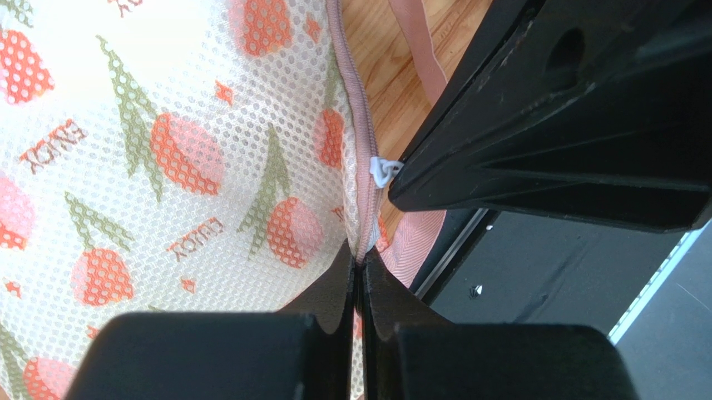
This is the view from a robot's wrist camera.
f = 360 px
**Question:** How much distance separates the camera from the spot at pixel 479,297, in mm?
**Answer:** Roughly 215 mm

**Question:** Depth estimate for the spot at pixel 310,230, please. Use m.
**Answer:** Roughly 0.145 m

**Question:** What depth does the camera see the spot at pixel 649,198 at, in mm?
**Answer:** Roughly 90 mm

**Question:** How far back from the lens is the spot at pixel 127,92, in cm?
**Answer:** Roughly 12.5 cm

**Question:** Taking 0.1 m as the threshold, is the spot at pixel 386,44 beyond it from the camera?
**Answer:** Yes

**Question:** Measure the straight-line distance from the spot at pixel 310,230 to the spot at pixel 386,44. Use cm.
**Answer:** Roughly 10.6 cm

